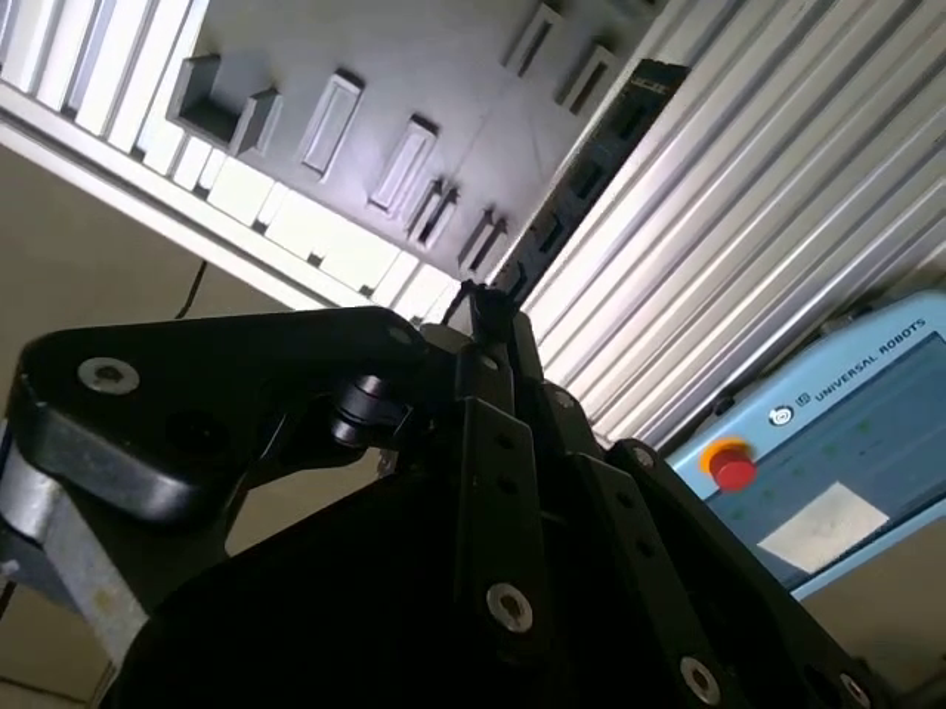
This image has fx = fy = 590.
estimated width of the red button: 0.028 m
